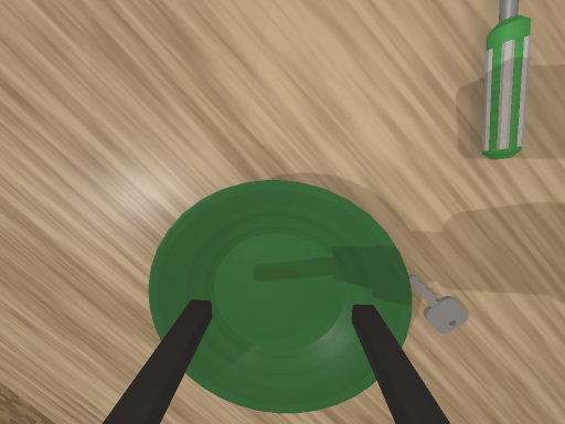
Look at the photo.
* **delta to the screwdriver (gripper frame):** right 10 centimetres, up 11 centimetres and forward 1 centimetre
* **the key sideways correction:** right 10 centimetres
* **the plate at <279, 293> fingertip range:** 3 centimetres
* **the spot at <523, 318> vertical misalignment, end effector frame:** down 2 centimetres
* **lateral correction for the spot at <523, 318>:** right
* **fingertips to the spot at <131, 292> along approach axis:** 4 centimetres
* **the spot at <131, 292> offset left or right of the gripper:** left 11 centimetres
